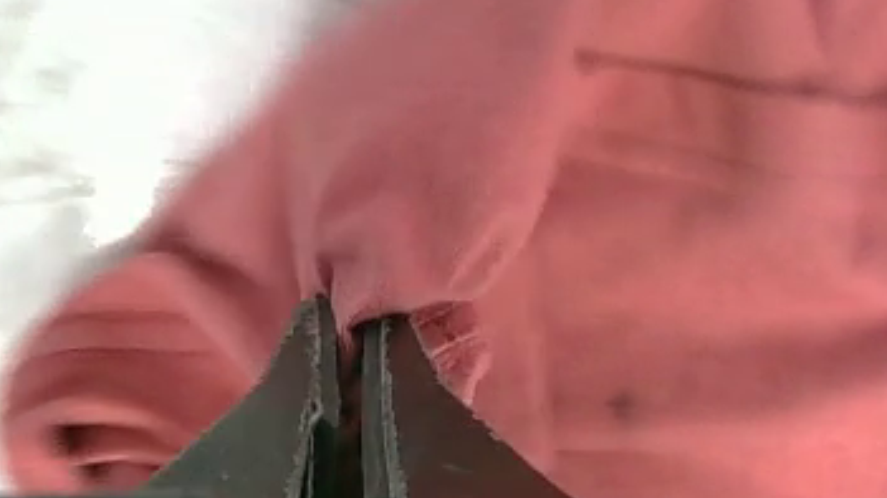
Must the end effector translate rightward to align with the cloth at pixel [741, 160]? Yes.
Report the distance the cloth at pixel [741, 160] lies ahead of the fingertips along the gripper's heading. 4.7 cm.
